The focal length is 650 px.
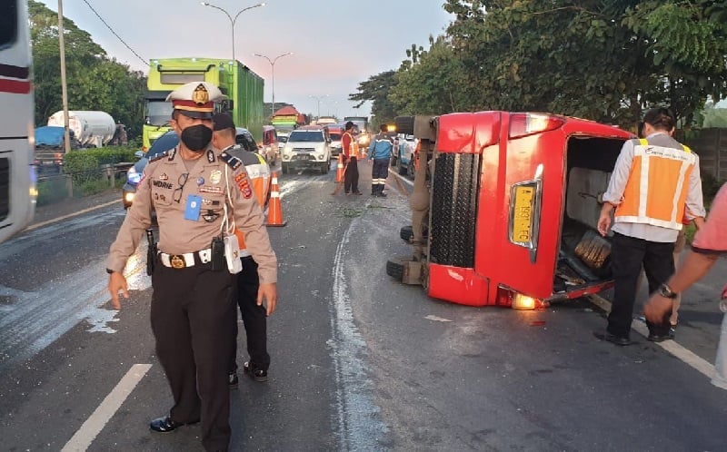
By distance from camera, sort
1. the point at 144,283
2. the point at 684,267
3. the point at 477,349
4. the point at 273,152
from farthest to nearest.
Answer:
the point at 273,152, the point at 144,283, the point at 477,349, the point at 684,267

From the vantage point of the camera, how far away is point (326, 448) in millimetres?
3613

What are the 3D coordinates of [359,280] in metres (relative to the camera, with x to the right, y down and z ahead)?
(-0.05, 0.64, 7.73)

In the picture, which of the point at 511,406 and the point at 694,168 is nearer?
the point at 511,406

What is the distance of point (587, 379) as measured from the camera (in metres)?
4.68

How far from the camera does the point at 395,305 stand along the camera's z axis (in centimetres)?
661

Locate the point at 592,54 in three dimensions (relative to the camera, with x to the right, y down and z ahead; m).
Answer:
(4.60, -3.45, 13.09)

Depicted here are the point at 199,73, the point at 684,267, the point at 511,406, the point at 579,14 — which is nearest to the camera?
the point at 684,267

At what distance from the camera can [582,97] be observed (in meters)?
13.5

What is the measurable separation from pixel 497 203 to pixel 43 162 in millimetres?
14582

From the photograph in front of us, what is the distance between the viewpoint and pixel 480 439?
374cm

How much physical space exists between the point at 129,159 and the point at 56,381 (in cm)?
1795

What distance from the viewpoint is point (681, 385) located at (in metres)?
4.58

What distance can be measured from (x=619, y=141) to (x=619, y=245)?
2015 millimetres

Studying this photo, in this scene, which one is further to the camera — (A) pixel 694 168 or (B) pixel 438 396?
(A) pixel 694 168

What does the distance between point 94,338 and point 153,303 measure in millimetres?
2431

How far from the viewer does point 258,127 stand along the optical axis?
28906 mm

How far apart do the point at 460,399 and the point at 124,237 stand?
2355mm

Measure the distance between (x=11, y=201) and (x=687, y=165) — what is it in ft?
17.4

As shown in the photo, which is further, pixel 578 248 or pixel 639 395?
pixel 578 248

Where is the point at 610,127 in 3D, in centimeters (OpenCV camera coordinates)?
(235, -94, 620)

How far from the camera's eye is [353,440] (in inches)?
146

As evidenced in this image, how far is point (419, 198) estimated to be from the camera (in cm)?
735
